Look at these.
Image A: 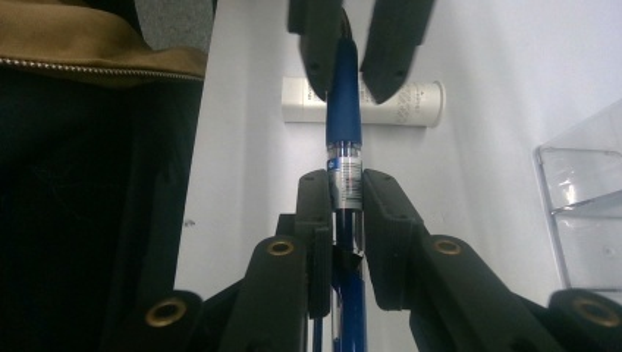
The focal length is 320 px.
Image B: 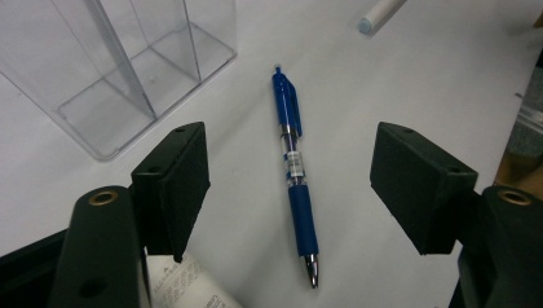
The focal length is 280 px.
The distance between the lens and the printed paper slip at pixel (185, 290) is 4.8 inches.
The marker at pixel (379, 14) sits 9.4 inches from the camera.
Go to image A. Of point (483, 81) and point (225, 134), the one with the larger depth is point (483, 81).
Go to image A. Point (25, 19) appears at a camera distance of 6.4 inches.
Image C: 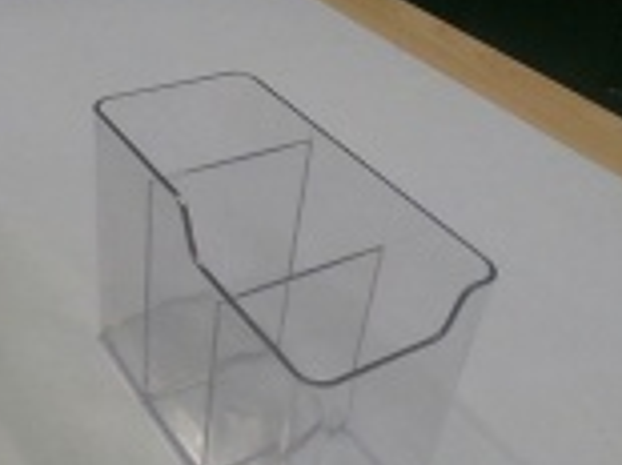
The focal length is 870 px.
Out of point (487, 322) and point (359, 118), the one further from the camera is point (359, 118).
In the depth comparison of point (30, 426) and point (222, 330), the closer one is point (222, 330).
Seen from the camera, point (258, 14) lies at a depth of 24.1 inches.
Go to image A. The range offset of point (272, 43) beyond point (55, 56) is 1.6 inches.
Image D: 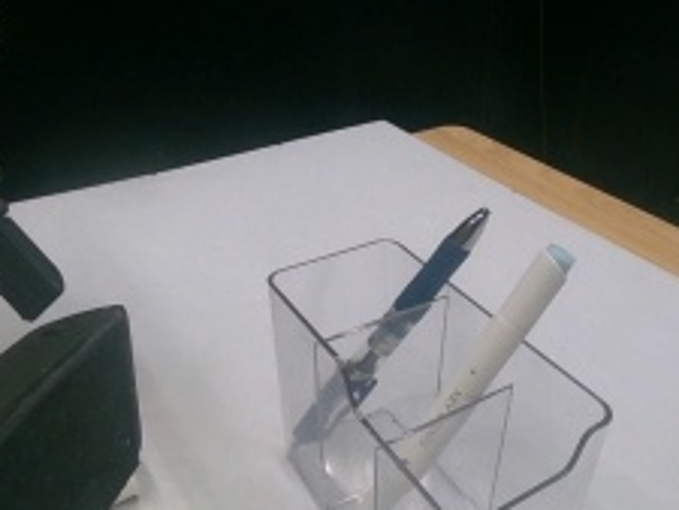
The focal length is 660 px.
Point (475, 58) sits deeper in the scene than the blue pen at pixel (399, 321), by 46.2 inches.
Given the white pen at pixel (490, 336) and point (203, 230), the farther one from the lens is point (203, 230).
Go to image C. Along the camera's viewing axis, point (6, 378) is 12.1 inches out.
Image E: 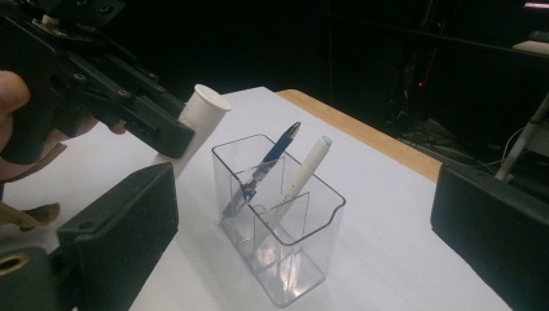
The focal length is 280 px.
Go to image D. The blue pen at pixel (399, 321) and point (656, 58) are 60.0 inches apart.
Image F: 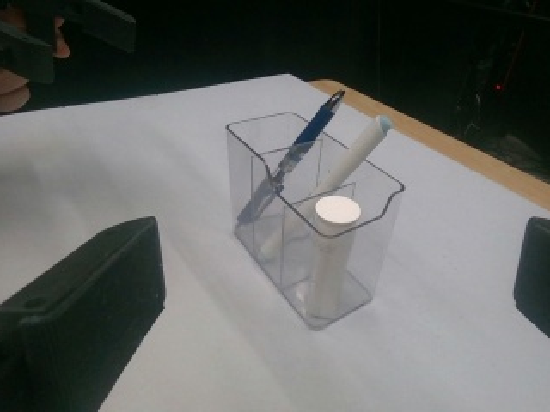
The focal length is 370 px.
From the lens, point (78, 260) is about 2.8 inches away.
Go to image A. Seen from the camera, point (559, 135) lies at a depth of 7.1 inches.
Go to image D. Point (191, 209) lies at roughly 20.9 inches from the camera.
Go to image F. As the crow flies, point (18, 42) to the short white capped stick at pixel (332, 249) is 8.0 inches.
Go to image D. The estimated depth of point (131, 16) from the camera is 37.2 inches.
